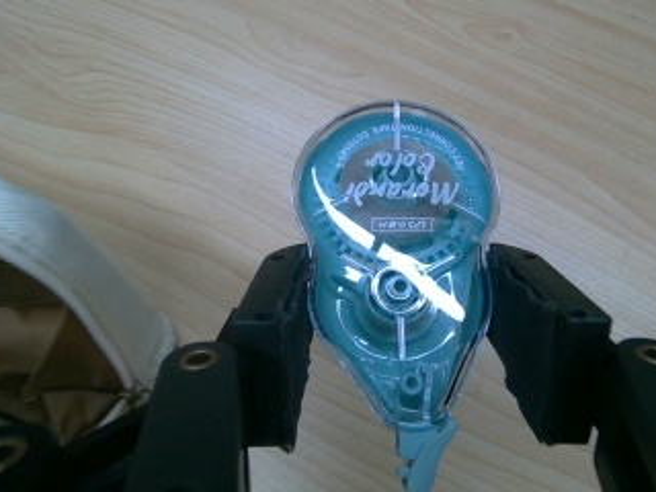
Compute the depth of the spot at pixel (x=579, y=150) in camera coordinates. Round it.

8 inches

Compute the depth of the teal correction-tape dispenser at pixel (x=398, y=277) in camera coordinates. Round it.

3 inches

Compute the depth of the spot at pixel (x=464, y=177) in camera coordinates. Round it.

4 inches

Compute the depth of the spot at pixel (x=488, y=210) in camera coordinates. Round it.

4 inches

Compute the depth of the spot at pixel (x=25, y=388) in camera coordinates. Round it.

8 inches

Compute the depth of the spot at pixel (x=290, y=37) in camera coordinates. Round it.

10 inches

